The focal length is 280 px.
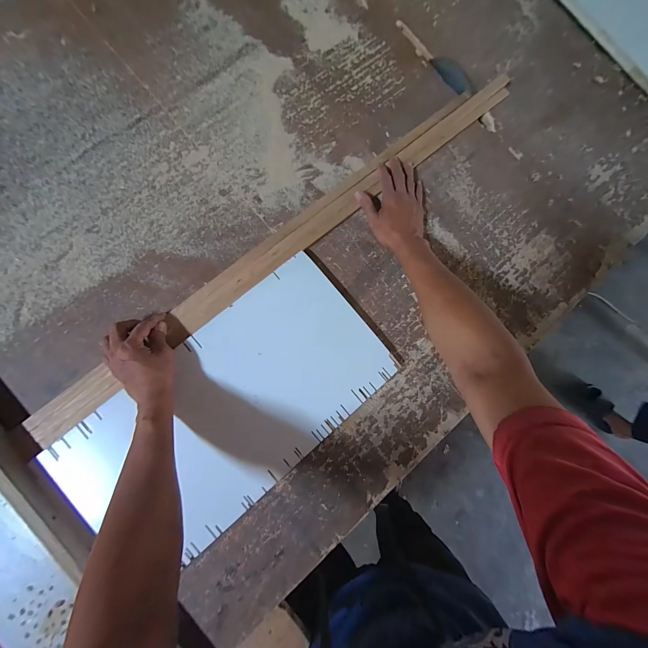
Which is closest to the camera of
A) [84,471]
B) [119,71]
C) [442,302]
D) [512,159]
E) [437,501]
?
[442,302]

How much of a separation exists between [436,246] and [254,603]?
0.676 m

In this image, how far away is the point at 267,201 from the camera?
0.504m

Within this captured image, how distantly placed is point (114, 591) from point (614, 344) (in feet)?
6.551

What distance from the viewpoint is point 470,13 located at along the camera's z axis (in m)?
0.589

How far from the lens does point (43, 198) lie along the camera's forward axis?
1.515ft

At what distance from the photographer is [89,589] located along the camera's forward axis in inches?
9.14

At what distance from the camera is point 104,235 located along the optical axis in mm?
469

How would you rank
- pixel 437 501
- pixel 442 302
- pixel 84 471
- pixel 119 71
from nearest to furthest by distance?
pixel 442 302
pixel 84 471
pixel 119 71
pixel 437 501

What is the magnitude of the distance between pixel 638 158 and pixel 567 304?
0.385 metres

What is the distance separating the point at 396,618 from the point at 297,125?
80.4 centimetres

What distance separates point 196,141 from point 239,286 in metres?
0.281

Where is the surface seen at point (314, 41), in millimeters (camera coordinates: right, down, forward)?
(-18, -561, 547)

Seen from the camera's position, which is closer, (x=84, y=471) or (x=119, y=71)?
(x=84, y=471)

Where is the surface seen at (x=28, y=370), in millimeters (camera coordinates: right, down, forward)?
(-468, 73, 435)

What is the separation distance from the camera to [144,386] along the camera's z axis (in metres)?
0.389

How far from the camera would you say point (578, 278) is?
1.775ft

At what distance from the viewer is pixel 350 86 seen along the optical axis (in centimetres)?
54.9

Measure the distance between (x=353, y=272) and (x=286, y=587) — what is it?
53.2cm

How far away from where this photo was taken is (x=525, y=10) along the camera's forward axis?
60.5 centimetres

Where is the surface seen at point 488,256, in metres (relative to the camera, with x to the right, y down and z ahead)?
(0.321, -0.131, 0.536)

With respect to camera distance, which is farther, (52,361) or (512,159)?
(512,159)
